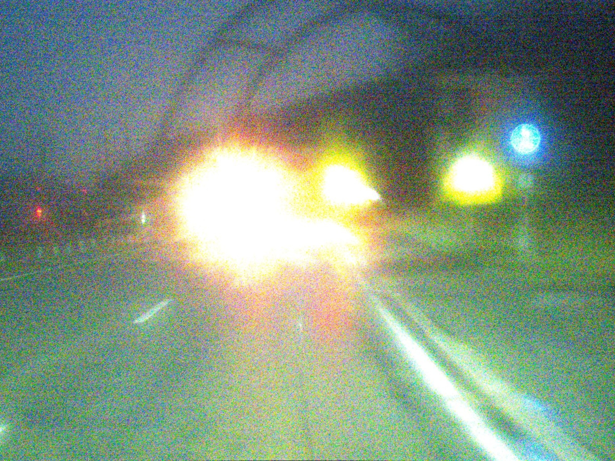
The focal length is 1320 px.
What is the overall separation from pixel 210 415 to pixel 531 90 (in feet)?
62.3

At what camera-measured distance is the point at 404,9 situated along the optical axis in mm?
35910

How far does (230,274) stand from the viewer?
2602 cm

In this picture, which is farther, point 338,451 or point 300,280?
point 300,280

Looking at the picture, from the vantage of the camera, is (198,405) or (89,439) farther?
(198,405)

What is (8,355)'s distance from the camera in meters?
14.3

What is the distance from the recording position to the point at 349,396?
1122 centimetres

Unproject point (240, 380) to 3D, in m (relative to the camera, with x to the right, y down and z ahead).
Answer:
(-0.61, 1.37, 12.08)

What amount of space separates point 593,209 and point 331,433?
1959cm

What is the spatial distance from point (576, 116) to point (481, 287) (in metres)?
9.12

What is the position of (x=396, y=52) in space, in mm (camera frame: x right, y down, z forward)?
(2434, -4831, 35932)

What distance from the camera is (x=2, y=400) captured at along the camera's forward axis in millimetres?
10835

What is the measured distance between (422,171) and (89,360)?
23.4 metres

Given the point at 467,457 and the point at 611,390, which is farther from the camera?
the point at 611,390

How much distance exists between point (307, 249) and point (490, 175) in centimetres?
1137

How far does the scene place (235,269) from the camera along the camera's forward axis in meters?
26.1

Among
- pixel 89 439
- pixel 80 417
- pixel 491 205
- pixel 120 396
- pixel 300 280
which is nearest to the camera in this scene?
pixel 89 439

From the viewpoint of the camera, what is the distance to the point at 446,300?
119 feet

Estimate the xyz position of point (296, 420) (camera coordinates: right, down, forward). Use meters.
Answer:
(-0.08, 1.40, 9.76)

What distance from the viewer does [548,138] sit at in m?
28.0

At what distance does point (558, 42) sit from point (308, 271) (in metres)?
7.30

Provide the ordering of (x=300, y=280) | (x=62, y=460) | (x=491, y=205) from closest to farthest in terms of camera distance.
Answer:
(x=62, y=460) → (x=300, y=280) → (x=491, y=205)

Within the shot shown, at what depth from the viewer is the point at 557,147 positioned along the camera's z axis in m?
28.0
